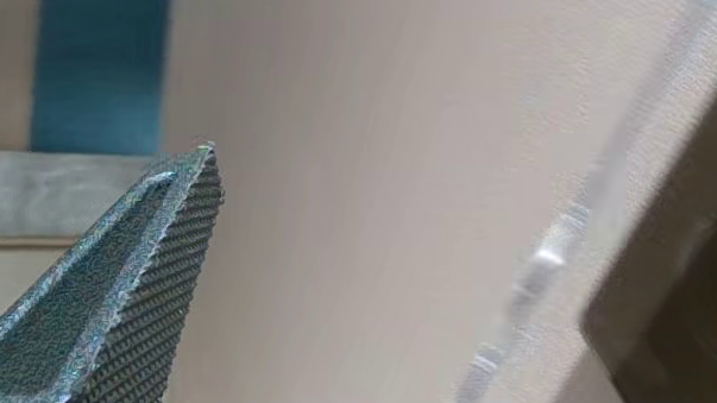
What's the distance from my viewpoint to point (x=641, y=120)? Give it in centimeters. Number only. 21.5
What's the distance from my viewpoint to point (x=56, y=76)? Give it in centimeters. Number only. 164.0
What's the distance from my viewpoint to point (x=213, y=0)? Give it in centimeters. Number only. 79.7
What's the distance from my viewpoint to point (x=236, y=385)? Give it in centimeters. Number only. 71.7
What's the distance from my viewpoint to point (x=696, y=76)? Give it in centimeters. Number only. 19.4
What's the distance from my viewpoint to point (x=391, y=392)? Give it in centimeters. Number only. 38.7
